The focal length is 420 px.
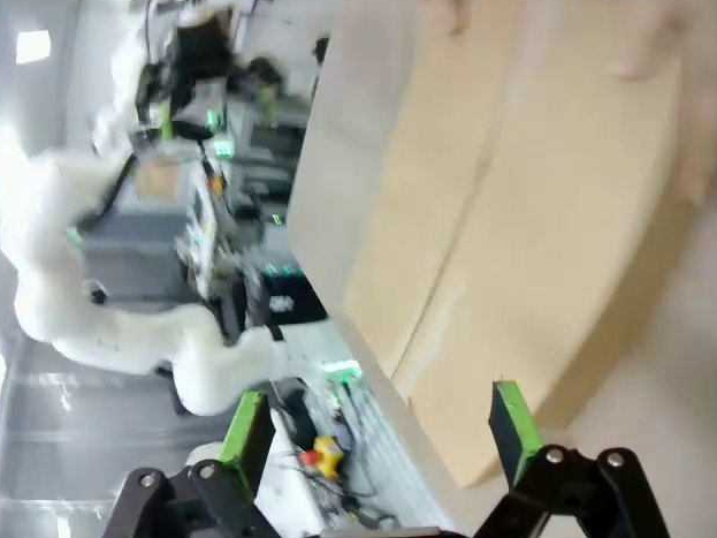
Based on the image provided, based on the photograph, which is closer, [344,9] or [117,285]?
[344,9]

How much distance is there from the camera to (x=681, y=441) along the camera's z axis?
0.717 feet

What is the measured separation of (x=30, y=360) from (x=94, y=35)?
3681 millimetres

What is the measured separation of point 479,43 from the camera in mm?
264

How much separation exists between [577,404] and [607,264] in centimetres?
15.3

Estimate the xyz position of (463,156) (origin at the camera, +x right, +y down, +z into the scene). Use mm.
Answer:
(77, -83, 293)

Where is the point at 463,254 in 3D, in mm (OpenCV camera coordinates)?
(76, -11, 297)

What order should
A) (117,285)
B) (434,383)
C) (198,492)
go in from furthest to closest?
(117,285) > (434,383) > (198,492)

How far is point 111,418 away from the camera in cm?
265.9

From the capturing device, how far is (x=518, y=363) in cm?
25.2

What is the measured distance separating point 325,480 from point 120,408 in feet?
8.506

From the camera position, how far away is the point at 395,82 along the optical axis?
0.543 m

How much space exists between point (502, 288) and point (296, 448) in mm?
897

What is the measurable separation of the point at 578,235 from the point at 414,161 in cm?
17.3

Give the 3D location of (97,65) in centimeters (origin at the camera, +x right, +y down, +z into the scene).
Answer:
(-314.7, -247.7, 388.4)

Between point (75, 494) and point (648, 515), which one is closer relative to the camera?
point (648, 515)

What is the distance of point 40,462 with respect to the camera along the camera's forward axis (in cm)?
210.3

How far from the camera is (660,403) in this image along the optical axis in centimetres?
24.0

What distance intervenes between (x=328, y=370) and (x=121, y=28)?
508.1 centimetres

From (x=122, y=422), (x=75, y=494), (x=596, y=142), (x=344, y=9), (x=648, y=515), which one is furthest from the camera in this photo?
(x=122, y=422)

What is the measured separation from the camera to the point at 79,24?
3482 millimetres

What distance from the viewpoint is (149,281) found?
157.26 inches

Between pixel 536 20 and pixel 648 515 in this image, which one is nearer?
pixel 648 515
